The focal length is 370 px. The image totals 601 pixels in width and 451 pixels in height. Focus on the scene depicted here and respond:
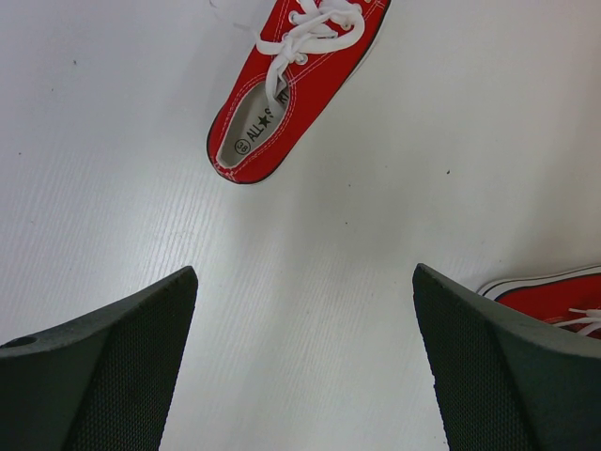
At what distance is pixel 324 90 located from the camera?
11.32 inches

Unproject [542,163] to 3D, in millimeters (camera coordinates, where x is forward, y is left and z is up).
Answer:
(372, -241, 65)

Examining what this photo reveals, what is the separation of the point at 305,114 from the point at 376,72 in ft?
0.329

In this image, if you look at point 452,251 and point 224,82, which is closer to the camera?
point 224,82

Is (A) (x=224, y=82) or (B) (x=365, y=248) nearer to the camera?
(A) (x=224, y=82)

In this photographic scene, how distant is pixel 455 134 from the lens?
1.161 ft

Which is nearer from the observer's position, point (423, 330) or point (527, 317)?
point (527, 317)

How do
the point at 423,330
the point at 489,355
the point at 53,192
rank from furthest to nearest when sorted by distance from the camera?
the point at 53,192, the point at 423,330, the point at 489,355

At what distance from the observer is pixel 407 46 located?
0.338m

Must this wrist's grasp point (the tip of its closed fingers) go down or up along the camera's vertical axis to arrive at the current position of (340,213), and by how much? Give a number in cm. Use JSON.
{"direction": "up", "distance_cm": 3.1}

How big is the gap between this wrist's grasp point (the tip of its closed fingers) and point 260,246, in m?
0.189

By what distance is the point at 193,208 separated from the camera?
322 mm

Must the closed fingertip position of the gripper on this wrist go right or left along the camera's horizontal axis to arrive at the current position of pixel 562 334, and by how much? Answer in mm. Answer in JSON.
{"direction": "right", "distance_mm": 57}

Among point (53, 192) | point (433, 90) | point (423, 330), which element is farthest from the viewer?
point (433, 90)

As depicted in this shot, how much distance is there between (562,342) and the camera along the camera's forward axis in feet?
0.236

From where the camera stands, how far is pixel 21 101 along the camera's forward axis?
29.2cm

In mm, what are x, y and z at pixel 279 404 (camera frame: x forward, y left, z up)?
(352, 25, -170)

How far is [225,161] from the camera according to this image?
0.256 metres

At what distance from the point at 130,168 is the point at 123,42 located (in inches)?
4.05

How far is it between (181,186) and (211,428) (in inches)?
8.94

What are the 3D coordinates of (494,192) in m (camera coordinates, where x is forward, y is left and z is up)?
(0.366, -0.189, 0.035)

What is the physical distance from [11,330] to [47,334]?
0.998ft

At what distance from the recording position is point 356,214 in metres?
0.346

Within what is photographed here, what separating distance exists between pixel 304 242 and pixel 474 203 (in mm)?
174

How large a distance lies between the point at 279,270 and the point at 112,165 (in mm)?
169

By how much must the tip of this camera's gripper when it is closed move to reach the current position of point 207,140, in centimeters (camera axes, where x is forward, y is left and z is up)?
(13.9, 7.6, 8.6)

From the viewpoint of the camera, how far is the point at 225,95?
317mm
